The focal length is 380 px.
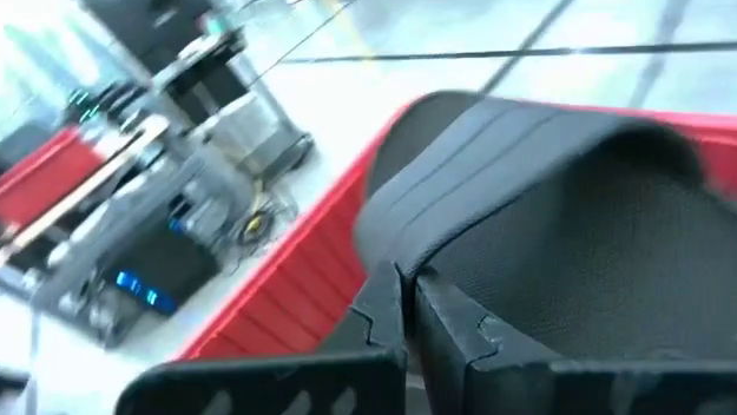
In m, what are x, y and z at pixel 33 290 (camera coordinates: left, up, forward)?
(1.942, -0.482, 2.217)

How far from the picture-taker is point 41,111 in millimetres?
3184

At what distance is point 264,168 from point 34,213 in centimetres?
140.3

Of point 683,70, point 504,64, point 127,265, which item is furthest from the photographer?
point 504,64

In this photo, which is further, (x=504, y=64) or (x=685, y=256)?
(x=504, y=64)

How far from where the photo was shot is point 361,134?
2.847 metres

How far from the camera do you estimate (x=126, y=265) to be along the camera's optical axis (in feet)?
7.255

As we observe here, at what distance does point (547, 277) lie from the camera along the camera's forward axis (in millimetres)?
141

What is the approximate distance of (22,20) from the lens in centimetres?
265.6

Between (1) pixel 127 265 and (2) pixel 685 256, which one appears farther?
(1) pixel 127 265

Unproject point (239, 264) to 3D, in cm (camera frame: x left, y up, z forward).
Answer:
(82.3, -36.6, 245.0)

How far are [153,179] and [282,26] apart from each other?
371.1 centimetres

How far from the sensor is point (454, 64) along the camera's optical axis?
2922 mm

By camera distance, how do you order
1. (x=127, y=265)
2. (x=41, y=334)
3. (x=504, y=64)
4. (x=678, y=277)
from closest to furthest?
(x=678, y=277)
(x=127, y=265)
(x=504, y=64)
(x=41, y=334)

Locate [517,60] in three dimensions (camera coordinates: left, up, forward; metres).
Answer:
(-0.998, 0.986, 2.541)

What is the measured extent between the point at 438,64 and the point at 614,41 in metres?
1.238

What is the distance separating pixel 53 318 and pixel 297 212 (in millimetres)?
1562

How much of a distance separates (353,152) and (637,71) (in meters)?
1.732

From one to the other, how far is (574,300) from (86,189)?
8.446 ft

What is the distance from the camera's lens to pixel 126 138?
91.92 inches

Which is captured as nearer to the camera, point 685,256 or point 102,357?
point 685,256

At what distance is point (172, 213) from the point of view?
2.450 m

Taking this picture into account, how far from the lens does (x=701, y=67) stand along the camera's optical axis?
1774 mm
